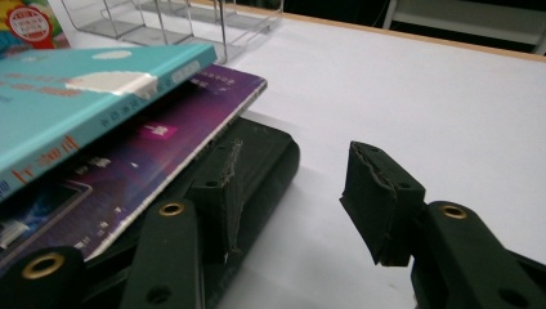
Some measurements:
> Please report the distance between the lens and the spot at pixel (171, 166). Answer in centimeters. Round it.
About 13 centimeters from the camera.
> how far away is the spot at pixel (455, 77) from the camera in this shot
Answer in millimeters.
About 287 millimeters.
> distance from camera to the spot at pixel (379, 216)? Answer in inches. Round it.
I'd estimate 3 inches.
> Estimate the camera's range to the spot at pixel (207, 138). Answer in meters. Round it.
0.15 meters from the camera.
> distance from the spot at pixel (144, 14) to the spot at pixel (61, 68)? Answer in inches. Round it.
Around 10 inches.
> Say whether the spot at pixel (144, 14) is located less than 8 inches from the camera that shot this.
No.
